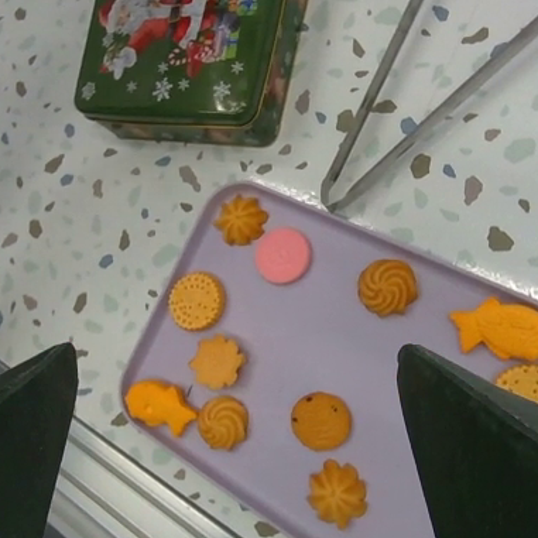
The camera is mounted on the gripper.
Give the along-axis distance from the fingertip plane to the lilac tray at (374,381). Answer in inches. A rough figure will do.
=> 5 inches along the approach axis.
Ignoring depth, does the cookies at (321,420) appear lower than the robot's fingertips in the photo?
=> Yep.
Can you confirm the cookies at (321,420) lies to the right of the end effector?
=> Yep.
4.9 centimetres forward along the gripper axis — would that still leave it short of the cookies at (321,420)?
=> Yep.
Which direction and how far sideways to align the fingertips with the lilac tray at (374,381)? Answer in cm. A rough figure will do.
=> From here, 10 centimetres to the right.
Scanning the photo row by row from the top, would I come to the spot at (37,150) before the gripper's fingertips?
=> Yep.
